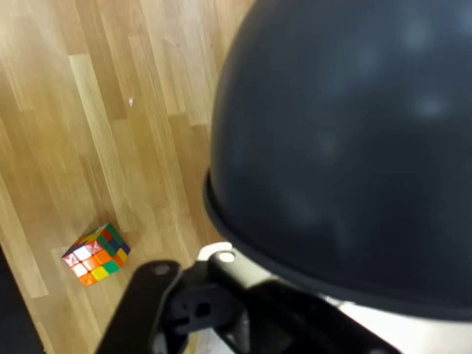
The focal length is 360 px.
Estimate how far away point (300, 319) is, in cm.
8.2
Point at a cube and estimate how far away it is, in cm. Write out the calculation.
Pixel: (96, 256)
Edges: (82, 236), (112, 273)
Size in pixels = sqrt((112 - 82)^2 + (273 - 236)^2) = 48 px
True size ≈ 7.0 cm
Depth = focal length * true size / size in pixels = 360 * 7.0 / 48 = 52.5 cm
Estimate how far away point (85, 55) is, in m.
0.461
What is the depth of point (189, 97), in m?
0.494
